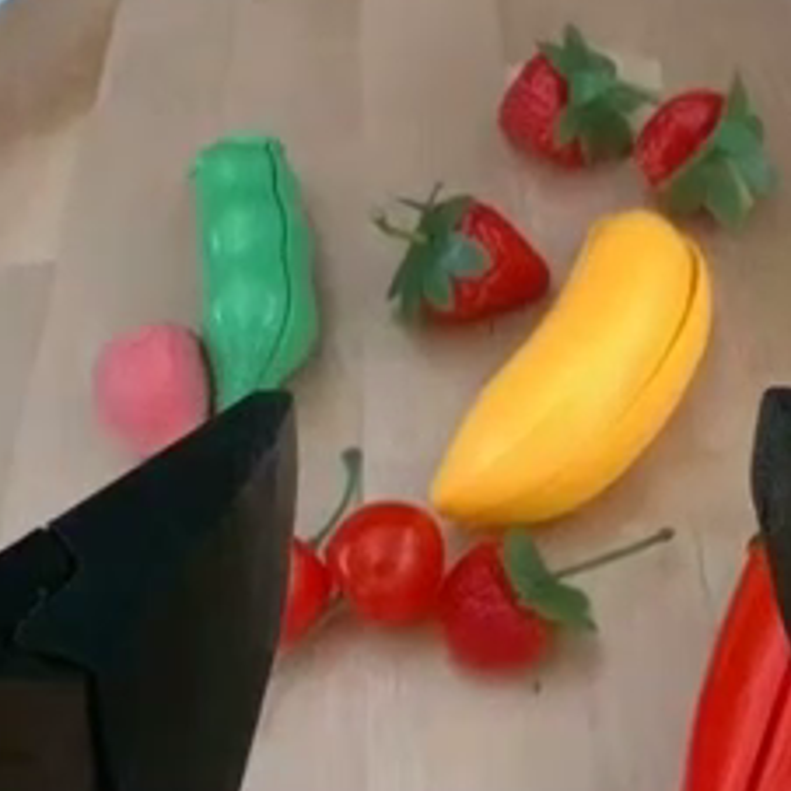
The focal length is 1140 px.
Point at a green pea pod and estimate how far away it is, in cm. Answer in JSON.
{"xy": [260, 295], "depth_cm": 28.3}
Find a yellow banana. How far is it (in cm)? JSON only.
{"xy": [572, 411], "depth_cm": 24.2}
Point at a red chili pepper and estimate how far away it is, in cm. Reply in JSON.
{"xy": [757, 754], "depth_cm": 19.3}
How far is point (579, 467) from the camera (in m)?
0.242
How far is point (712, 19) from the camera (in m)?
0.364
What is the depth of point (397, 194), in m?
0.334
